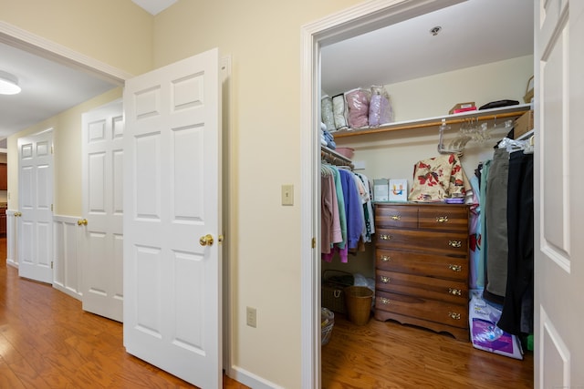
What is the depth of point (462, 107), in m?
2.234
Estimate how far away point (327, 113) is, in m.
2.617
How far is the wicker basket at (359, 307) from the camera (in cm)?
222.7
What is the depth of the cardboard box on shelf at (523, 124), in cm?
179.2
